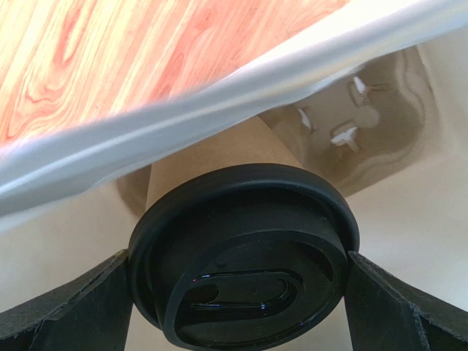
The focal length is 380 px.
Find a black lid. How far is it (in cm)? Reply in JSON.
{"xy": [244, 239], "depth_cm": 11.4}
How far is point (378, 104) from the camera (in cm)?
29.6
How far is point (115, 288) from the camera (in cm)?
12.2
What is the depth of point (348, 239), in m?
0.14
